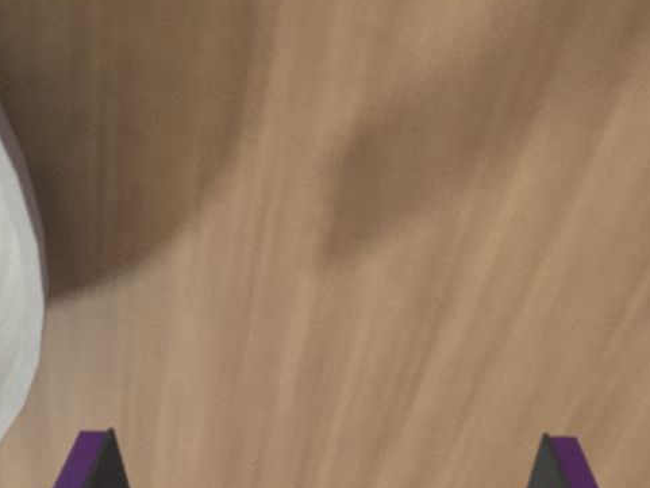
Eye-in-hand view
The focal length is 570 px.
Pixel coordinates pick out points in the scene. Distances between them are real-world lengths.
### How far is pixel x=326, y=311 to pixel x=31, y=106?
7.4 cm.

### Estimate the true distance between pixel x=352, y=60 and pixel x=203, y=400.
9.0 cm.

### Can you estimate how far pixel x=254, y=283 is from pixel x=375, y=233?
2.9 cm.

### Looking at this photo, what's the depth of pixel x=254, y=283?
12.7 cm.

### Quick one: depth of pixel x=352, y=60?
10.5 cm.

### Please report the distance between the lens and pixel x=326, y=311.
12.9 cm.

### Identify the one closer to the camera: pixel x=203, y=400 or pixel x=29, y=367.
Pixel x=29, y=367.

